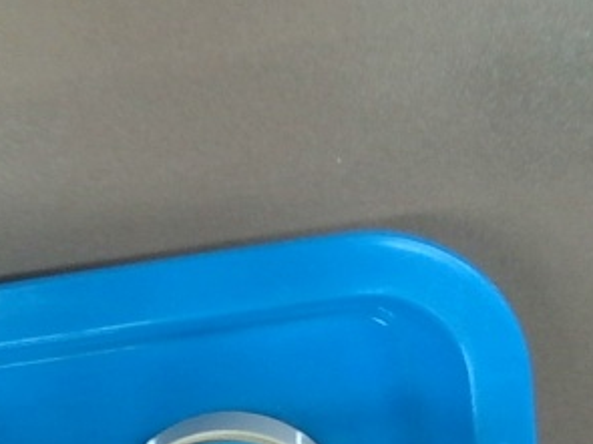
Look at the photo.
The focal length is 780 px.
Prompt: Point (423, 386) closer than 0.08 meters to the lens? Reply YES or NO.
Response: NO

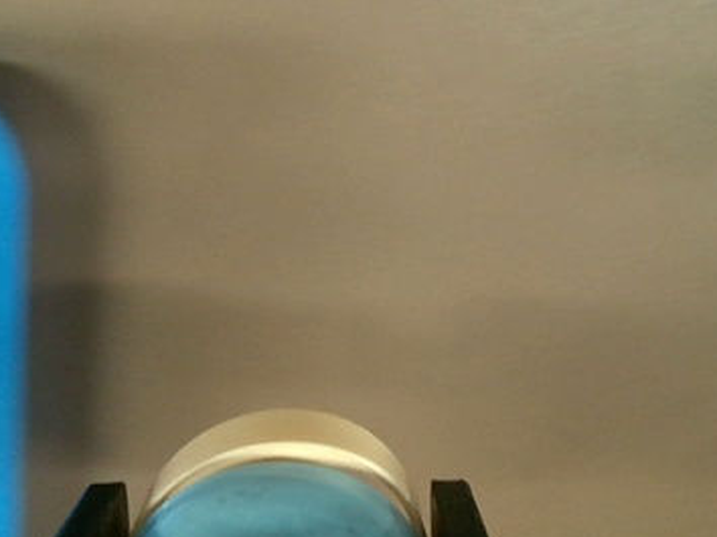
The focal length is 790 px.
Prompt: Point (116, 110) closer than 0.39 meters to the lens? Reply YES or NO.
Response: YES

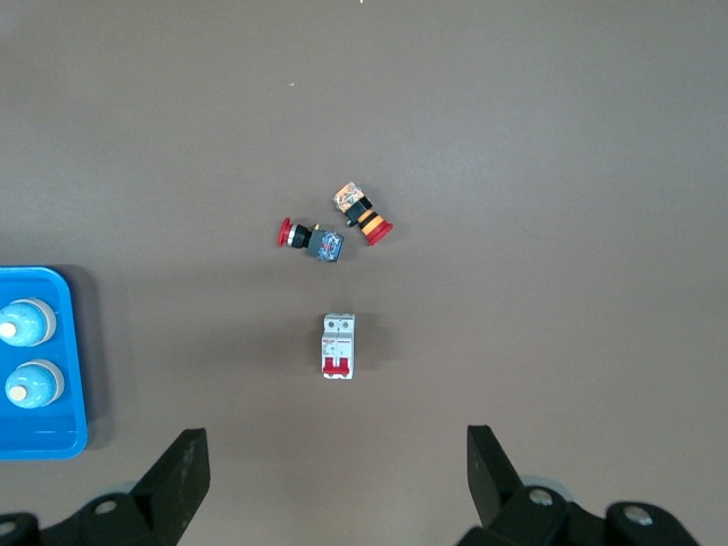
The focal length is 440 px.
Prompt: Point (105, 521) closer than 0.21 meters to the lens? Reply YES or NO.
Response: YES

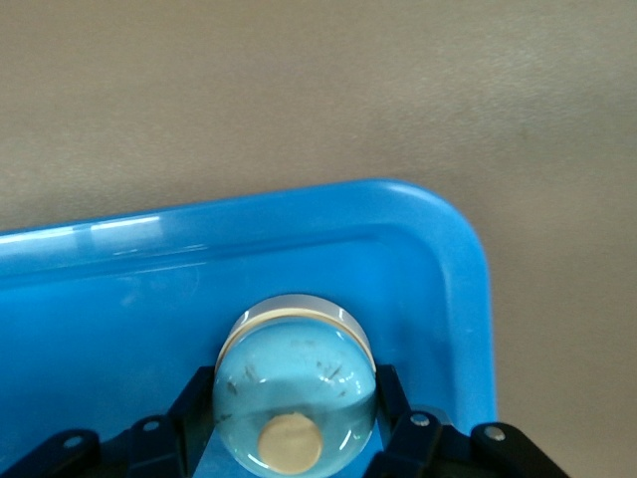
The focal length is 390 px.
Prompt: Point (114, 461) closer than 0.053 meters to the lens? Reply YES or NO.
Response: NO

